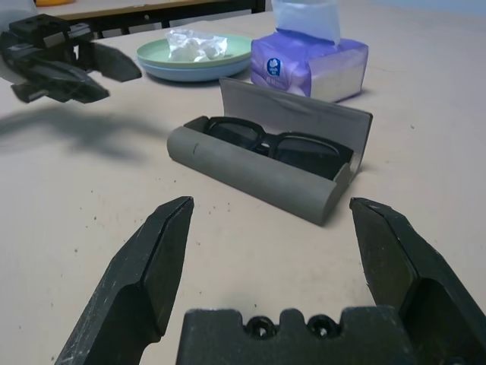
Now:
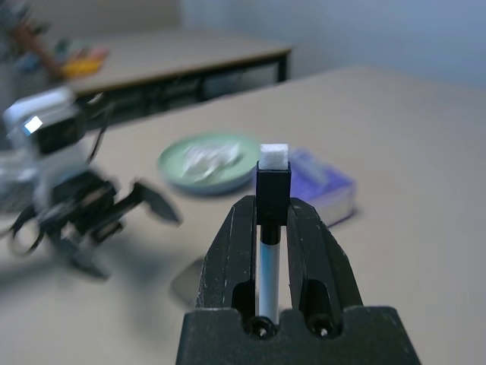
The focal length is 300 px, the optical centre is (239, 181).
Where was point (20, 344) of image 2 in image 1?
out of view
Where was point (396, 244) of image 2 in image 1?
[414, 113]
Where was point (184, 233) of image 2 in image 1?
[175, 111]
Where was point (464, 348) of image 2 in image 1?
out of view
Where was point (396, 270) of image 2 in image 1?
[420, 130]
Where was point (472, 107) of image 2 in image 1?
[462, 25]
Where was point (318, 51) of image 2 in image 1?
out of view
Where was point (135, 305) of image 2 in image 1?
[123, 166]
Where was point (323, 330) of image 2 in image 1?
on the gripper
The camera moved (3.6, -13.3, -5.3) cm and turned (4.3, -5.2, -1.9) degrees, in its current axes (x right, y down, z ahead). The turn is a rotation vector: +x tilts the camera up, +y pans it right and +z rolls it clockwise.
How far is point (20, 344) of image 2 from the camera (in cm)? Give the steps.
In image 1: out of view, so can't triangulate
Estimated depth ~ 29.1 cm
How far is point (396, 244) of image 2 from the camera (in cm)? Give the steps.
In image 1: (414, 113)
Lens distortion: small
Corrected for the turn = (414, 113) rotated by (-4.3, 5.2, 1.9) degrees = (452, 140)
Parallax in y = 140 - 244 = -104 px
Pixels from centre = 140 - 181 = -41 px
Depth = (focal length * move down - pixels from centre * move ahead) / parallax = (300 * (-13.3) - (-41) * (-5.3)) / (-104) = (-3990 - 217.3) / (-104) = -4207.3 / (-104) = 40.5 cm
